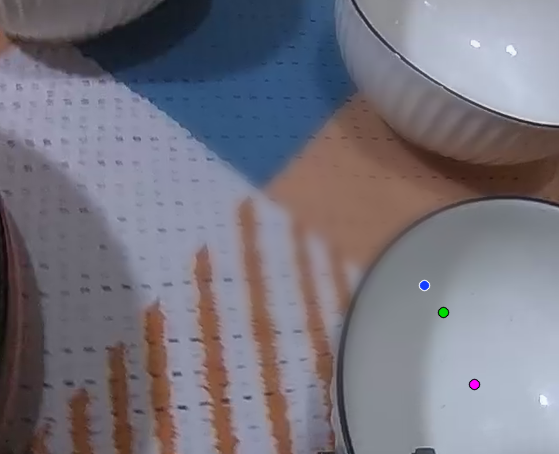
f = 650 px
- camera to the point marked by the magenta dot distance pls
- About 18 cm.
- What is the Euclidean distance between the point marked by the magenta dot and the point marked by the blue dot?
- About 3 cm.
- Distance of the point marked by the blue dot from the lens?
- About 18 cm.
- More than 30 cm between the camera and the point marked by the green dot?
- No.
